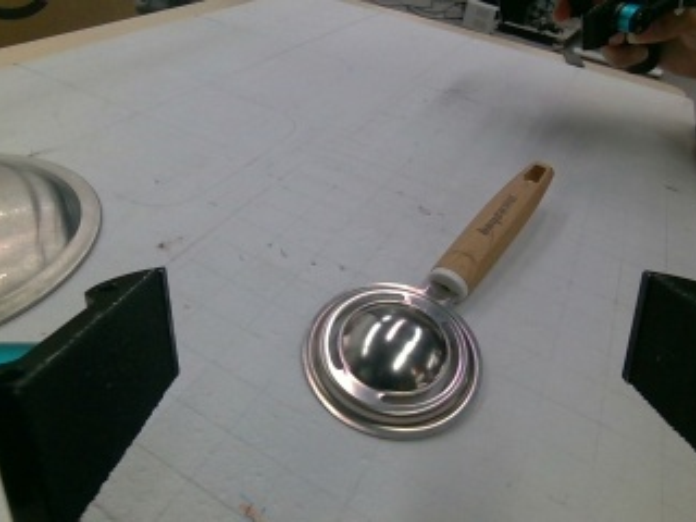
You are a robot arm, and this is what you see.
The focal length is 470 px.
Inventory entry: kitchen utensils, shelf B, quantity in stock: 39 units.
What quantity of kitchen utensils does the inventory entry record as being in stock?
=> 39 units
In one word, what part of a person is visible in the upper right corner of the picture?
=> Hand
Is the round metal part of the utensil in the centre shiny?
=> Yes, the round metal part is shiny and reflects light.
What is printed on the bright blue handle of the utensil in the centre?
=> The handle is brown, not blue.
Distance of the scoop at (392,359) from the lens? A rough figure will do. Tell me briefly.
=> The range from the camera to the scoop at (392,359) is 19 cm.
